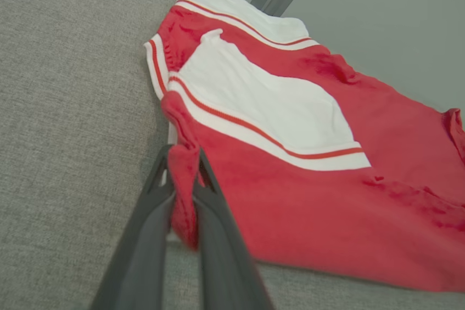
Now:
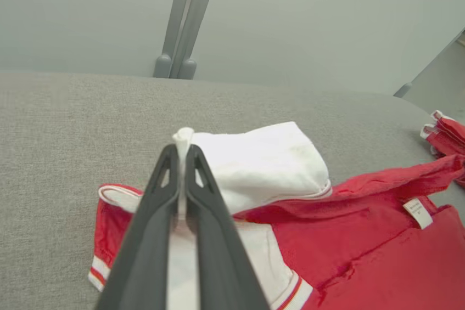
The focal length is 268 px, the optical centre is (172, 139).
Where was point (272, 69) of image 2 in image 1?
[365, 64]
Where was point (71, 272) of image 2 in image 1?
[97, 155]
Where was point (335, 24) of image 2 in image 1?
[462, 35]
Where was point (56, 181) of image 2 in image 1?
[112, 52]
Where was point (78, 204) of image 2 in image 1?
[130, 86]
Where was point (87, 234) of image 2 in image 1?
[131, 121]
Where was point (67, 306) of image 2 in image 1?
[79, 192]
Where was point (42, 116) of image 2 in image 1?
out of view
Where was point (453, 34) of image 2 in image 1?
out of view
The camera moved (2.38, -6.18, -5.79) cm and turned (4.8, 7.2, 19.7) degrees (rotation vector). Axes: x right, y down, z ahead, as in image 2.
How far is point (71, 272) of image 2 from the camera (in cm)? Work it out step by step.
Match in image 1: (97, 155)
Lens distortion: small
Without the rotation = (97, 155) rotated by (-4.8, -7.2, -19.7) degrees = (73, 210)
Disparity in y = 210 - 272 = -62 px
Pixels from centre = 210 - 139 = 71 px
Depth = (focal length × move down - pixels from centre × move ahead) / disparity = (268 × (-6.18) - 71 × (-5.79)) / (-62) = (-1656.24 - (-411.09)) / (-62) = -1245.15 / (-62) = 20.1 cm
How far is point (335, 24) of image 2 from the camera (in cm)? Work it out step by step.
Match in image 1: (462, 35)
Lens distortion: too large to triangulate
Depth ≈ 72.5 cm
